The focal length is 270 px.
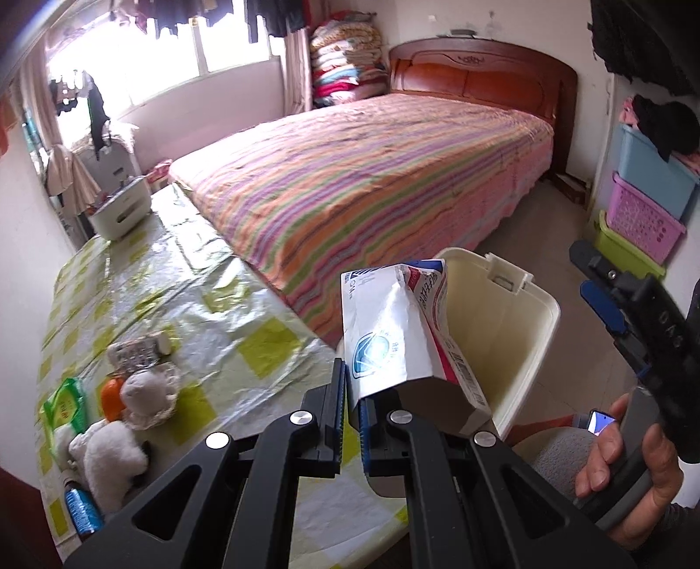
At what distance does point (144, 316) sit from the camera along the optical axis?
12.41 inches

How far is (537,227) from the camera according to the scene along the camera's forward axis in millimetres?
1106

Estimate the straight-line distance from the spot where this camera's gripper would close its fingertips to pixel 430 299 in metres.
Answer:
0.054

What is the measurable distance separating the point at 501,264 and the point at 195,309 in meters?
0.395

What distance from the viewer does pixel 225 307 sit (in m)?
0.306

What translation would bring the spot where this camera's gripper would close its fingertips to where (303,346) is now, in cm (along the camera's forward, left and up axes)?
(12.4, 4.5, -1.3)

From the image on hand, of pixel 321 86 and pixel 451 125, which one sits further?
pixel 321 86

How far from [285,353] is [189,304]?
0.175 m

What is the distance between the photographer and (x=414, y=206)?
0.533m

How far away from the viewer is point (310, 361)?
24.3 centimetres

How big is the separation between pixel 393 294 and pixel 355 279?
33 mm

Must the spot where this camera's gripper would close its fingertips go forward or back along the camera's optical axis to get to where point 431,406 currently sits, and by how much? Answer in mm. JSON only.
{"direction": "back", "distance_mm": 36}

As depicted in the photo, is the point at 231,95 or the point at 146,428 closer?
the point at 146,428

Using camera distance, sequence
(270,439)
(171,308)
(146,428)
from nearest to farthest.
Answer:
(270,439)
(146,428)
(171,308)

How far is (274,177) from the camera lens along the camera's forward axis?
56.6cm

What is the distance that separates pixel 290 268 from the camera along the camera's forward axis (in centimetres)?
38.6

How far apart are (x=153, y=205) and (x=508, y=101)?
84.89 inches

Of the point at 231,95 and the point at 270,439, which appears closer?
the point at 270,439

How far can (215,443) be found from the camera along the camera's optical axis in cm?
6.1

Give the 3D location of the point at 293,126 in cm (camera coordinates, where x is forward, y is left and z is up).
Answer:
(105.4, 26.5, 79.7)

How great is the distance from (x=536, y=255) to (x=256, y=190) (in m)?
1.119

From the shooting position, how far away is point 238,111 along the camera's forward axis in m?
2.084

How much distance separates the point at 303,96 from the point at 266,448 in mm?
3014

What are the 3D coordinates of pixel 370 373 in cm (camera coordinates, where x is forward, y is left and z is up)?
(9.6, -0.7, -2.8)

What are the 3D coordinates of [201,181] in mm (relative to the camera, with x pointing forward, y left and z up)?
(727, 489, 381)

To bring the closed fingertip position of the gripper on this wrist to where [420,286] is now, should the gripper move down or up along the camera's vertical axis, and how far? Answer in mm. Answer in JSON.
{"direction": "up", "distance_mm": 41}

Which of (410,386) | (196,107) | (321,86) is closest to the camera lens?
(410,386)
